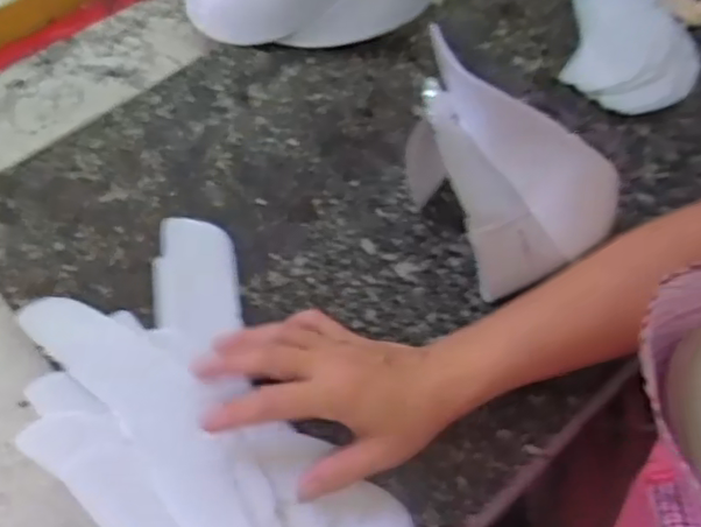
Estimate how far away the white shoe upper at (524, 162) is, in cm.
45.0
